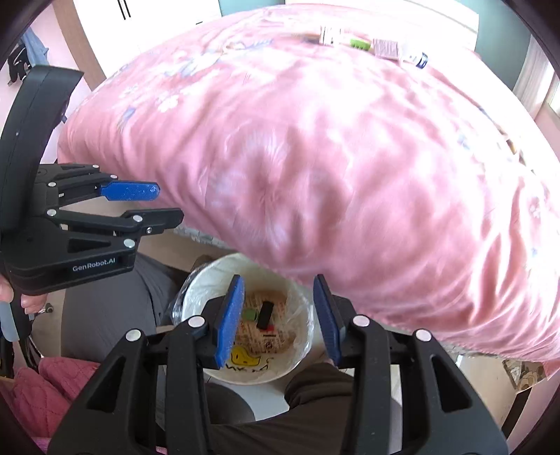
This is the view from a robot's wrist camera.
### How far into the scene is the surface at (451,156), counting from the camera? Roughly is fine.
~16cm

### Estimate depth: the surface at (355,404). Roughly is fine.
~4cm

### Tell me how far it is between the surface at (219,324) and the surface at (203,70). Roughly is fine.
~39cm

### Is the surface at (219,324) less than 5cm from the camera? Write 1 for yes and 0 for no.
0

### is the surface at (123,178) further away than 10cm from cam
Write 1 for yes and 0 for no.
1

